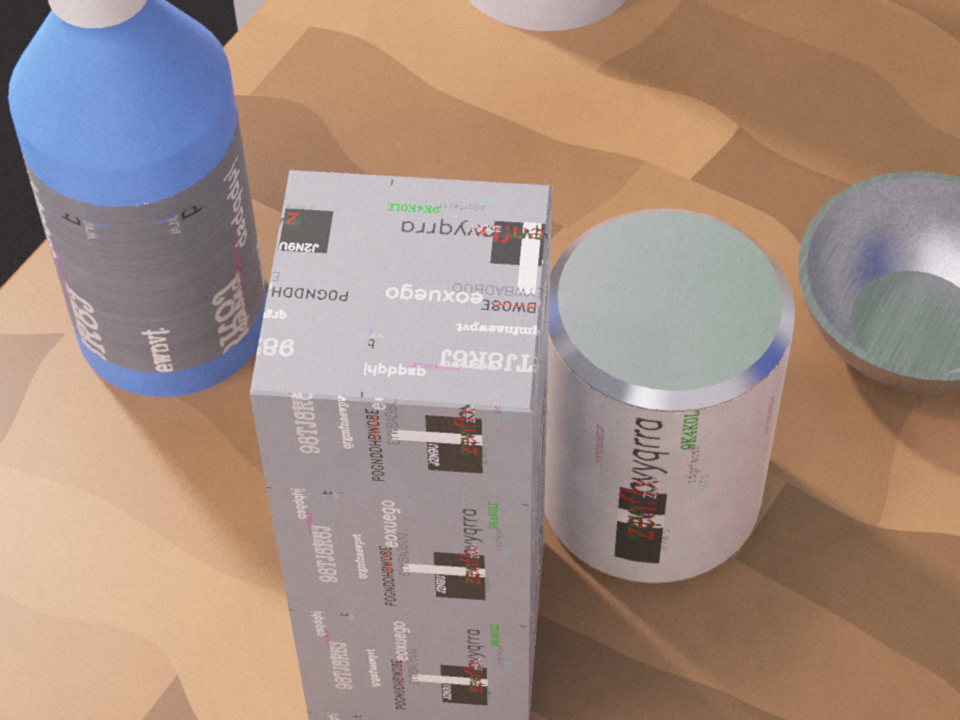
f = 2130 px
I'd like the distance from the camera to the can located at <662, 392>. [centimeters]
60.7 centimeters

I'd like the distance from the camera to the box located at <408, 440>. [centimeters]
52.9 centimeters

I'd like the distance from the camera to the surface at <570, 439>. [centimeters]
64.6 centimeters

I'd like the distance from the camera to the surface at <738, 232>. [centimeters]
64.0 centimeters

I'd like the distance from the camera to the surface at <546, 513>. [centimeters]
70.4 centimeters

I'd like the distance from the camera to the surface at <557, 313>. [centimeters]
62.4 centimeters

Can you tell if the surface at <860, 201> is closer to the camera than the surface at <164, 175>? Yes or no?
No

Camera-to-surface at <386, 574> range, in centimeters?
58.7 centimeters

